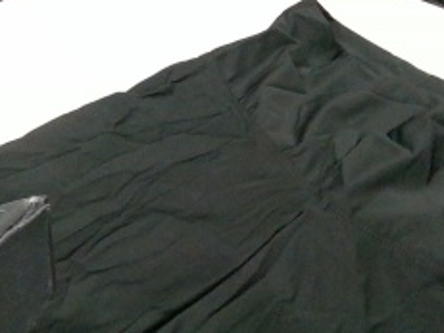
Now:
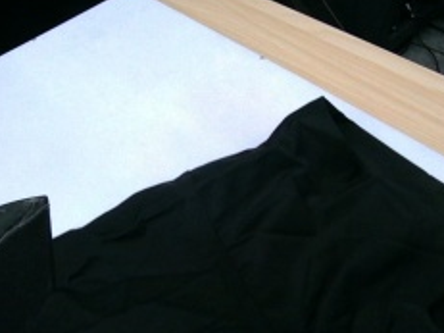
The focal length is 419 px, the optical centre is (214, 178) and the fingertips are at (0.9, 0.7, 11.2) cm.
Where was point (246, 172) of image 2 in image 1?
[253, 46]
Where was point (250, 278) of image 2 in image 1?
[256, 114]
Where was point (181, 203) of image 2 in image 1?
[203, 68]
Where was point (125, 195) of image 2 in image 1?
[157, 70]
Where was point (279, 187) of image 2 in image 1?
[278, 58]
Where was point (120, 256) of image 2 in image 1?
[155, 107]
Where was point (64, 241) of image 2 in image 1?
[109, 100]
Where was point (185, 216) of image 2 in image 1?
[205, 77]
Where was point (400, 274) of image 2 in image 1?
[368, 111]
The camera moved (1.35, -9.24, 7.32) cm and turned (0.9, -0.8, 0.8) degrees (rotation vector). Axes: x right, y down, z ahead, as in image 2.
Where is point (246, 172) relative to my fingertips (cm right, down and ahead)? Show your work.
Same point in image 1: (253, 46)
Lens distortion: small
Corrected for the turn = (253, 46) rotated by (-0.9, 0.8, -0.8) degrees = (257, 52)
Shift in y = 52 - 172 = -120 px
Pixels from centre = 52 - 178 = -126 px
Depth = (focal length * move down - pixels from centre * move ahead) / shift = (419 * (-9.24) - (-126) * 7.32) / (-120) = (-3871.56 - (-922.32)) / (-120) = -2949.24 / (-120) = 24.6 cm
Right of the camera = (x - centre x) * depth / focal length = (246 - 214) * 24.6 / 419 = 1.9 cm
Down from the camera = (y - centre y) * depth / focal length = (172 - 178) * 24.6 / 419 = -0.4 cm
From the fingertips = (right, down, depth) - fingertips = (1.9, -0.4, 24.6) - (0.9, 0.7, 11.2) = (1.0, -1.1, 13.4) cm
Would closing now pinch that exact spot? no
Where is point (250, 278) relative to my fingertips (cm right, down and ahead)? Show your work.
Same point in image 1: (256, 114)
Lens distortion: small
Corrected for the turn = (256, 114) rotated by (-0.9, 0.8, -0.8) degrees = (261, 120)
Shift in y = 120 - 278 = -158 px
Pixels from centre = 120 - 178 = -58 px
Depth = (focal length * move down - pixels from centre * move ahead) / shift = (419 * (-9.24) - (-58) * 7.32) / (-158) = (-3871.56 - (-424.56)) / (-158) = -3447 / (-158) = 21.8 cm
Right of the camera = (x - centre x) * depth / focal length = (250 - 214) * 21.8 / 419 = 1.9 cm
Down from the camera = (y - centre y) * depth / focal length = (278 - 178) * 21.8 / 419 = 5.2 cm
From the fingertips = (right, down, depth) - fingertips = (1.9, 5.2, 21.8) - (0.9, 0.7, 11.2) = (1.0, 4.5, 10.6) cm
Would closing now pinch that exact spot? no
